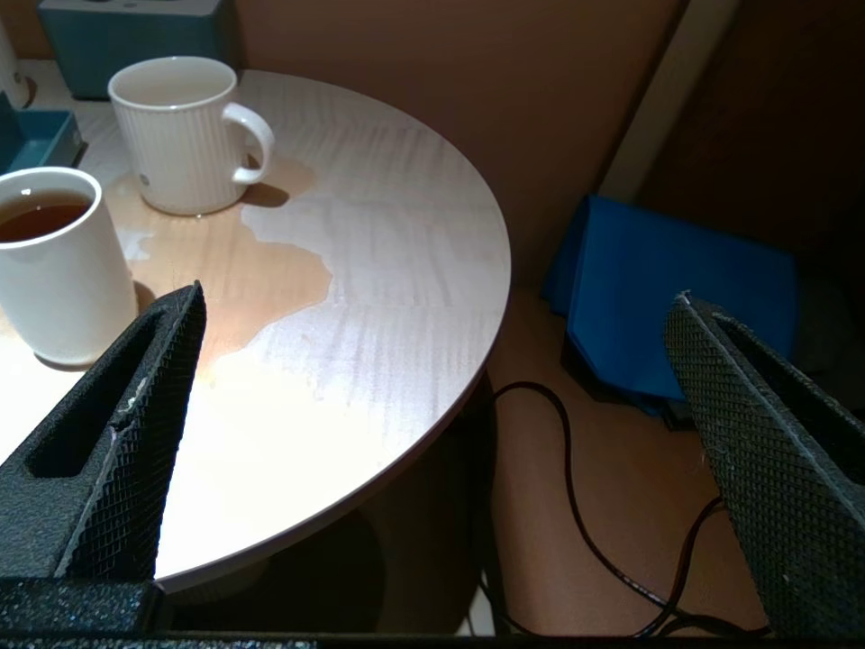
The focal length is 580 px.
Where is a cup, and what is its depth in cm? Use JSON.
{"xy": [182, 118], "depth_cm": 40.7}
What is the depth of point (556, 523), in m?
0.59
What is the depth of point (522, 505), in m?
0.61
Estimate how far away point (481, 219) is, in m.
0.46
